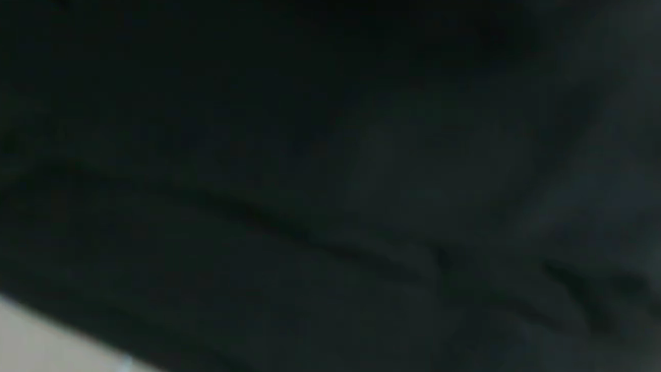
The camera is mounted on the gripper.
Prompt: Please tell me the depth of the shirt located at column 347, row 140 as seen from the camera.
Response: Depth: 12.4 inches.

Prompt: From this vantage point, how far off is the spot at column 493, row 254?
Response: Looks like 13.0 inches.

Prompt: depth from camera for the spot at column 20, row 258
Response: I'd say 11.7 inches.

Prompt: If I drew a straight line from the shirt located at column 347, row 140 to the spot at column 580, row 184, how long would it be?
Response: I'd say 3.6 inches.

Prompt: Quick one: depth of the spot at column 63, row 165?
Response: 11.7 inches, roughly.

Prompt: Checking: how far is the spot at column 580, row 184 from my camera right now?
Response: Estimated at 13.4 inches.

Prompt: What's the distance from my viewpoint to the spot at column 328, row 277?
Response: Its depth is about 12.6 inches.

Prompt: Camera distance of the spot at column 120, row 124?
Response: 11.8 inches.

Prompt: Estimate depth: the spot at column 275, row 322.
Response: Approximately 12.6 inches.

